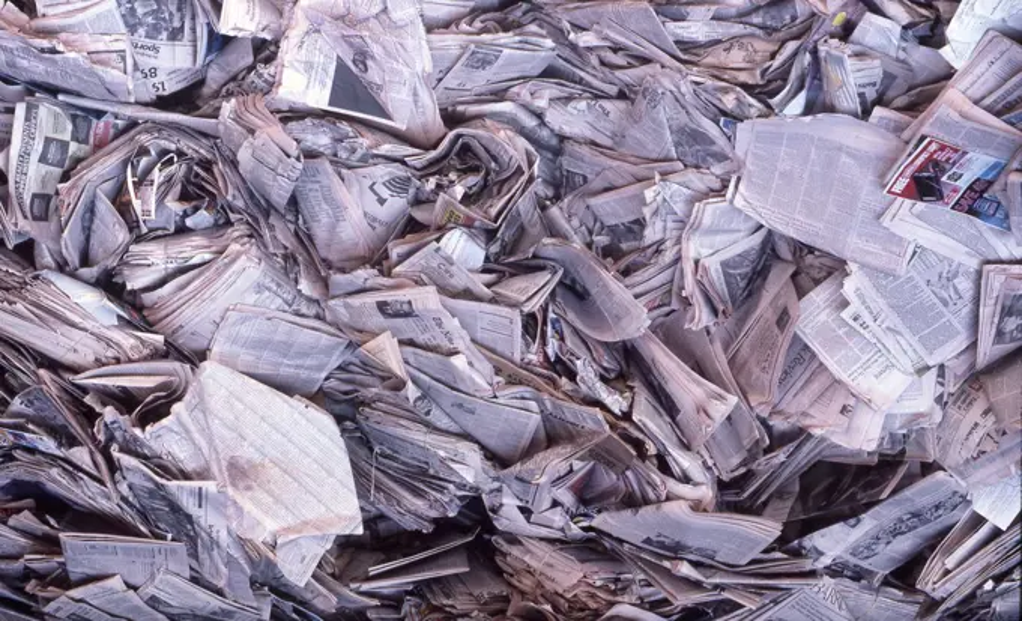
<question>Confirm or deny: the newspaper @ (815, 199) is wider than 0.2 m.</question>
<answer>Yep</answer>
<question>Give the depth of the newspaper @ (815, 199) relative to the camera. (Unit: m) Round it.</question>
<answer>3.9 m</answer>
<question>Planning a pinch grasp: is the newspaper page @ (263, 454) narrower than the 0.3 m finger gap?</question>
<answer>Nope</answer>
